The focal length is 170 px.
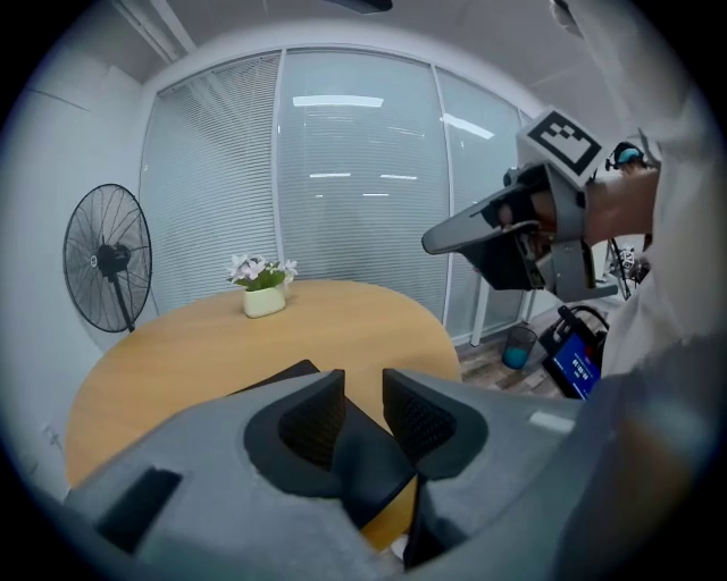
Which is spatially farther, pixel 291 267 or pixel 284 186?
pixel 284 186

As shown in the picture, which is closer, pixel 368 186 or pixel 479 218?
pixel 479 218

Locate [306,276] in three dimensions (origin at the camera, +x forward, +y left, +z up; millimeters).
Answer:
(987, 344, 59)

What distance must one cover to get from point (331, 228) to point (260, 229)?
16.00 inches

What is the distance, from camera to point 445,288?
122.7cm

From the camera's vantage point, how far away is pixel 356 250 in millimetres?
1010

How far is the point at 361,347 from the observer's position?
31.6cm

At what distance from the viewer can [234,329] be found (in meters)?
0.38

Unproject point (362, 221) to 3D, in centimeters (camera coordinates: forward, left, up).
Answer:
(97.4, 0.6, 38.1)

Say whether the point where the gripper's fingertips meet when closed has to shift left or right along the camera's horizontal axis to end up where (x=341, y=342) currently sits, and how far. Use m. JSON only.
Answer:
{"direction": "left", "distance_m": 0.054}

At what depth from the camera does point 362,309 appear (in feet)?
1.61

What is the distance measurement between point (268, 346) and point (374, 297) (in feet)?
1.19

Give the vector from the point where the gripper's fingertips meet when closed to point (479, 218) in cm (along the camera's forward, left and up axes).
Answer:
(0.9, -8.7, 10.9)

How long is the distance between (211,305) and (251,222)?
0.53 meters

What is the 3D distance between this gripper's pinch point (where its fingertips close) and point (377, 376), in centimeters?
15.7

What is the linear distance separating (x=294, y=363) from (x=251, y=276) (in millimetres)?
293

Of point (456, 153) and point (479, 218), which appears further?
point (456, 153)

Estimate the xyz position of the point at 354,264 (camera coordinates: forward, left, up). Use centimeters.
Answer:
(103.2, 5.4, 13.0)

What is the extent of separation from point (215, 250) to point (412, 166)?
52.10 inches

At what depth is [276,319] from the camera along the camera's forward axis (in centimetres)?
43.6

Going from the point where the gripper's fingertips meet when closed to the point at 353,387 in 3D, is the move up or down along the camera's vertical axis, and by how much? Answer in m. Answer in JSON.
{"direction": "down", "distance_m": 0.091}

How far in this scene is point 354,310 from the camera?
0.49 meters

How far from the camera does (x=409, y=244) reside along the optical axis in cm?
107.1

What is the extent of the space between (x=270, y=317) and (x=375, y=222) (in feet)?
2.59

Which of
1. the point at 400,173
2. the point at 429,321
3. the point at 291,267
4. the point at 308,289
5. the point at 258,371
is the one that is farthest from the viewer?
the point at 400,173

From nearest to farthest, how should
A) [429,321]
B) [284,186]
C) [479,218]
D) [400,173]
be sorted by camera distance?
[479,218], [429,321], [284,186], [400,173]

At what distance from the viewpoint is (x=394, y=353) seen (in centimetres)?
29.4
